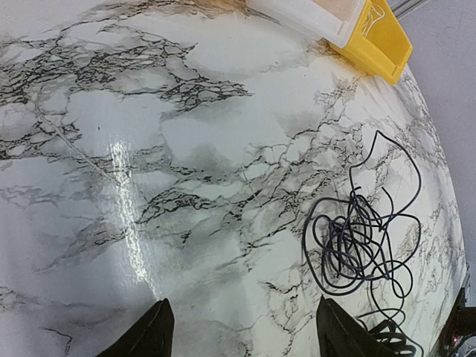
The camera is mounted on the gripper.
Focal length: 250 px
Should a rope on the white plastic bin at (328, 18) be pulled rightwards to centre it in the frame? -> no
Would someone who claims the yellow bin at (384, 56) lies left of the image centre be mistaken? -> yes
